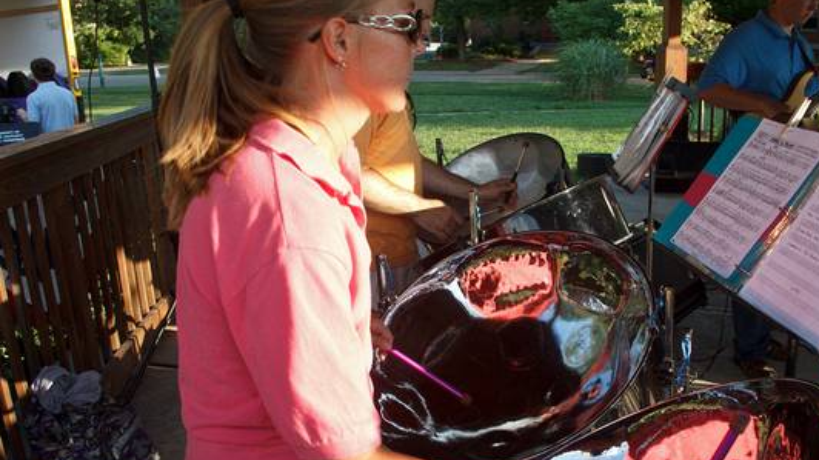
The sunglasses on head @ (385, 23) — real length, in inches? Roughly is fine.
approx. 5 in
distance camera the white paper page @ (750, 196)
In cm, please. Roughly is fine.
approx. 212 cm
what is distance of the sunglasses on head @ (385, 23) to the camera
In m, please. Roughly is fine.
approx. 1.42 m
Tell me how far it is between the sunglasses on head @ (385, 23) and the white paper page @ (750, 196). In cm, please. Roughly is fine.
approx. 90 cm
